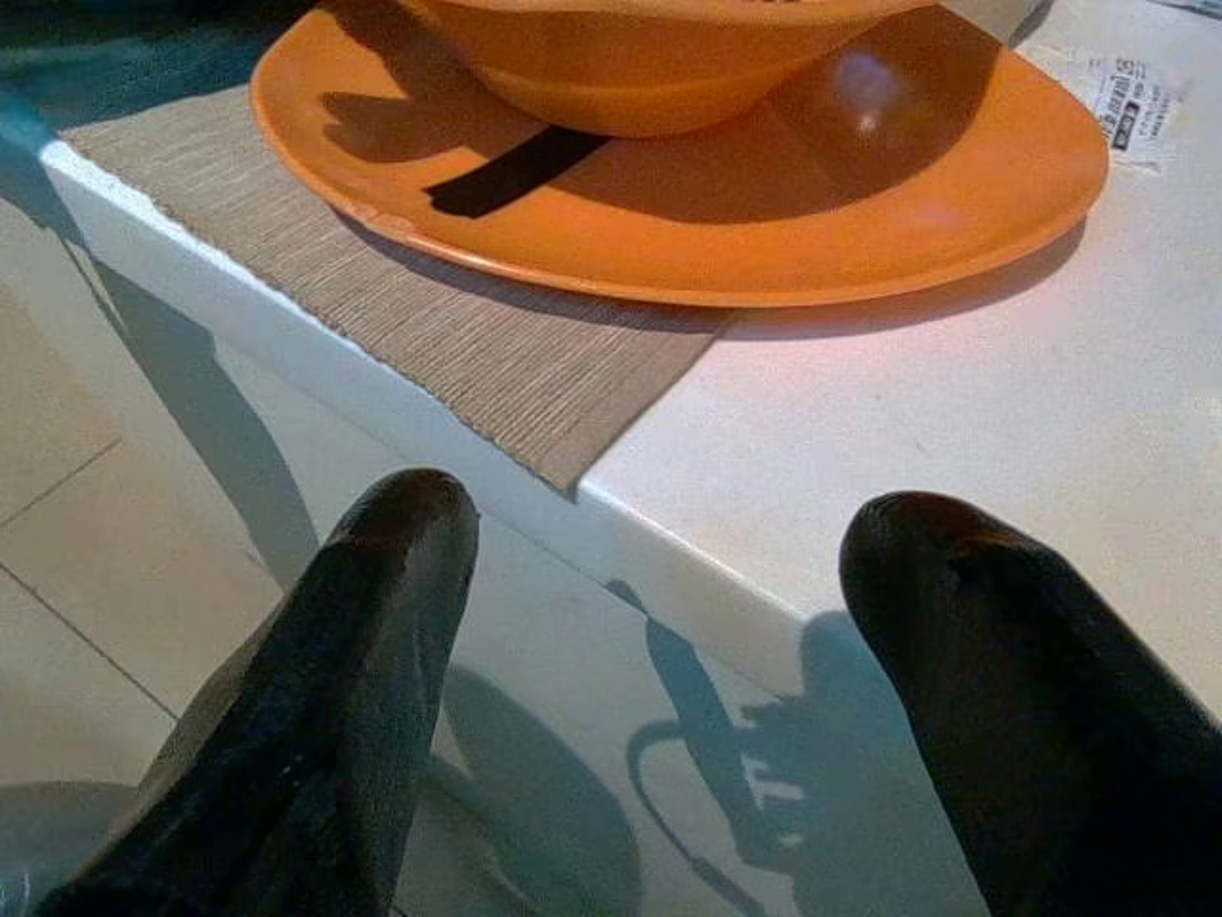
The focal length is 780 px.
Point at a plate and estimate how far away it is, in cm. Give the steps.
Position in the image: (923, 157)
Endpoints: (276, 149), (1107, 161)
Size in the image = √((1107 - 276)² + (161 - 149)²) = 831 px
Physical size ≈ 20.9 cm
Depth = focal length · physical size / size in the image = 780 · 20.9 / 831 = 19.6 cm
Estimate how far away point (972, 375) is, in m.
0.179
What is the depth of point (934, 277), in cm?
17.8
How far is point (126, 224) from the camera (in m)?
0.210
